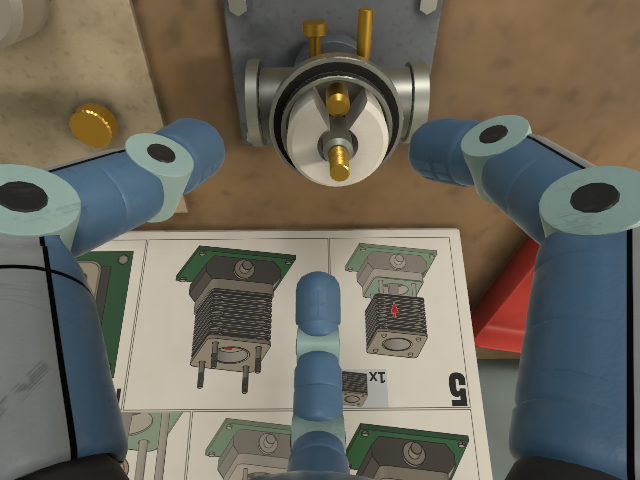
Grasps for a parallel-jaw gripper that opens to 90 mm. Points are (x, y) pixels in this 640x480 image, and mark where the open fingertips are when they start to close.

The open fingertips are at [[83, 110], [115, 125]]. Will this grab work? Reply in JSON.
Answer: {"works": false, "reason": "too_narrow"}

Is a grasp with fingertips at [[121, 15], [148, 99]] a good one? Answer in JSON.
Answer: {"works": false, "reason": "misses"}

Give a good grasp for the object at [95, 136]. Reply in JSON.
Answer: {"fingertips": [[65, 92], [129, 149]]}

